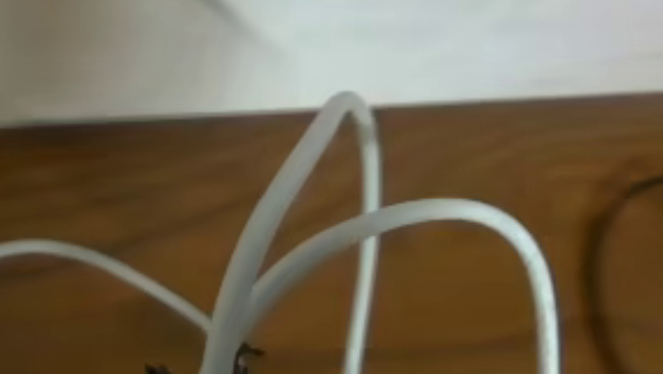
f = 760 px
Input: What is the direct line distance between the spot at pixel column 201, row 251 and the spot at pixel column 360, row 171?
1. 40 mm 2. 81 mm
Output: 2. 81 mm
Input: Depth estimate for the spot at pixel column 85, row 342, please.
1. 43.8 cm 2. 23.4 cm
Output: 2. 23.4 cm
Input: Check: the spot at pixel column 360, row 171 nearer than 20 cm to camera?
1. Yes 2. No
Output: 2. No
